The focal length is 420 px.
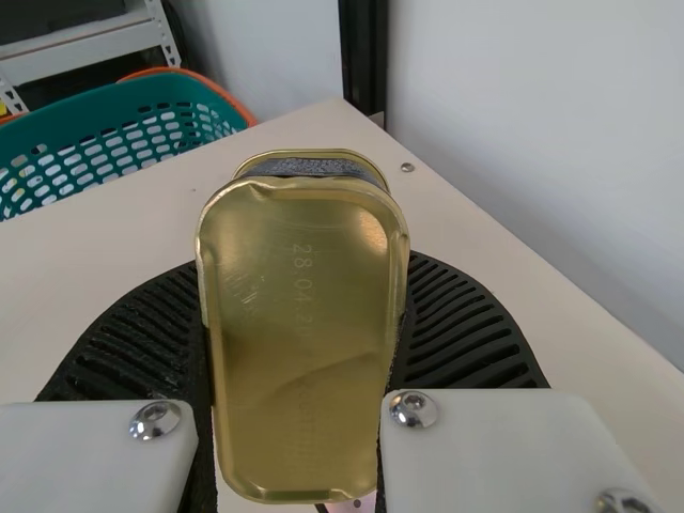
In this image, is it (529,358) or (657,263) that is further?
(657,263)

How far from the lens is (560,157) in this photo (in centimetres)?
36.0

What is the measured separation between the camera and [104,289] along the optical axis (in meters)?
0.365

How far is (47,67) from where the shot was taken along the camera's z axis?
100.4 cm

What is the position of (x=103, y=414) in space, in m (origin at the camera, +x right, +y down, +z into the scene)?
(-0.036, 0.023, 0.062)

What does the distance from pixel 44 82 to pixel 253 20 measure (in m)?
0.634

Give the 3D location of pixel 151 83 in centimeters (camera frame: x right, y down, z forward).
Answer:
(-32.5, -29.2, 70.5)

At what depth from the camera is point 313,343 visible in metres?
0.095

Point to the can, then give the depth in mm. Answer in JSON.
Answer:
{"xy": [305, 341], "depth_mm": 95}

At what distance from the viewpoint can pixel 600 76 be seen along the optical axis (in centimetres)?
30.8

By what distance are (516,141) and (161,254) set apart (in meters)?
0.348

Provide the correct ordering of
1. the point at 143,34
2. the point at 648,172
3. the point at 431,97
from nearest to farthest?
the point at 648,172 < the point at 431,97 < the point at 143,34

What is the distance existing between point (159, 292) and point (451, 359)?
0.067m

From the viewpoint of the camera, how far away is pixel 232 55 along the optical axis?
0.960 meters

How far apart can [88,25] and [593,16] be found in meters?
1.194

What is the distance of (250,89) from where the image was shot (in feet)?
3.096

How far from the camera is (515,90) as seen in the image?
0.376 m

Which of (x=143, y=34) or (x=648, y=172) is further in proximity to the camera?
(x=143, y=34)
